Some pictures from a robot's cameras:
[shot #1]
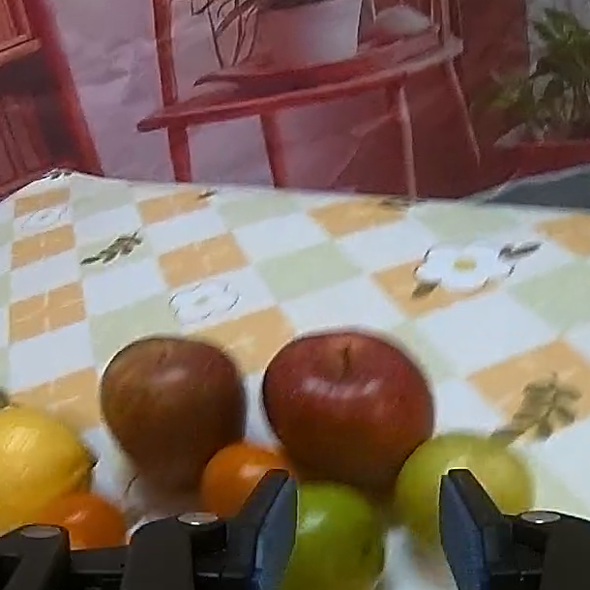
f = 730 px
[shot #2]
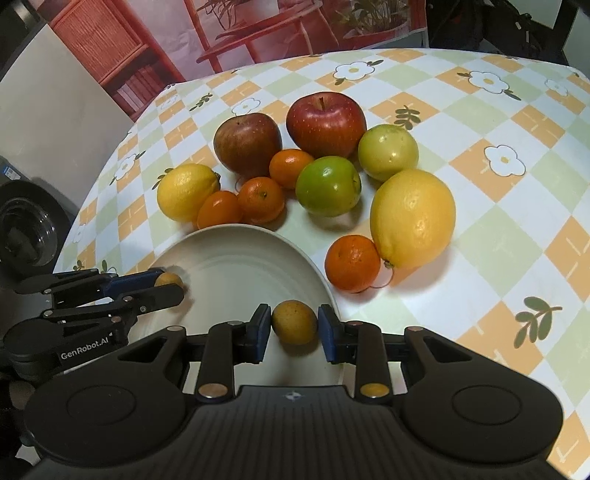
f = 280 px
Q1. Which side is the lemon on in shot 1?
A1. left

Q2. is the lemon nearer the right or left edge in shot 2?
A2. right

